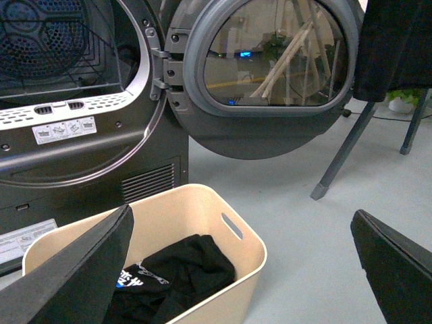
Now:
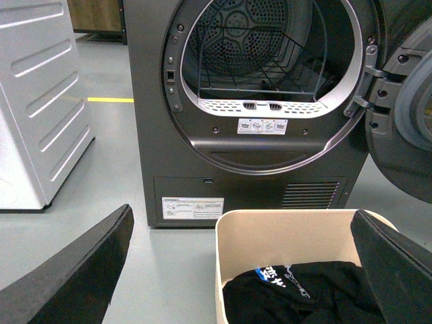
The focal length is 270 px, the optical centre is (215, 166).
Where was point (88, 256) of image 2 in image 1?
on the gripper
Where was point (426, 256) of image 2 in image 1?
on the gripper
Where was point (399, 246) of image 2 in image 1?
on the gripper
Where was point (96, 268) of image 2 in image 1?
on the gripper
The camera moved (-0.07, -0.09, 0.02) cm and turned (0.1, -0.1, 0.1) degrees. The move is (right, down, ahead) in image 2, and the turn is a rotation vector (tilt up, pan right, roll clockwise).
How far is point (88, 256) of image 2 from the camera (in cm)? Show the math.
Same point in image 1: it moves with the camera, so can't triangulate
Depth by eye ≈ 7.0 cm
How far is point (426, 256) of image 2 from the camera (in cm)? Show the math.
Same point in image 1: it moves with the camera, so can't triangulate
Depth by eye ≈ 7.4 cm
